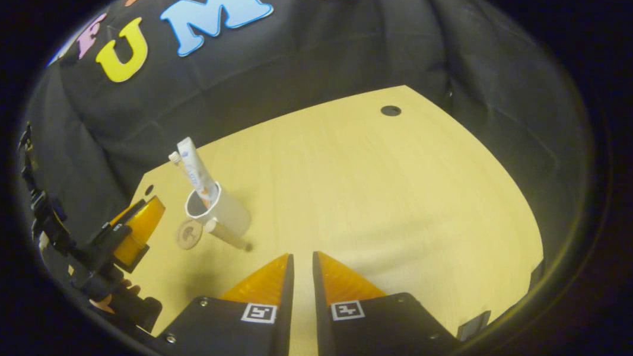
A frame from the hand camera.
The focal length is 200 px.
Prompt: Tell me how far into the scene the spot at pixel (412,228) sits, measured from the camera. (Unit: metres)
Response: roughly 0.248 m

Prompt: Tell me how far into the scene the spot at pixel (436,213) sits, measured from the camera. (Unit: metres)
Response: roughly 0.250 m

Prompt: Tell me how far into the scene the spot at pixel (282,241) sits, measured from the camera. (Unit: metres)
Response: roughly 0.287 m

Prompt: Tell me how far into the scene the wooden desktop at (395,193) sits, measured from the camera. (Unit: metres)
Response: roughly 0.296 m

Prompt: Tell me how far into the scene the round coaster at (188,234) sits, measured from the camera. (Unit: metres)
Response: roughly 0.336 m

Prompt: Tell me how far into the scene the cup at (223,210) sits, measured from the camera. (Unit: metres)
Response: roughly 0.267 m

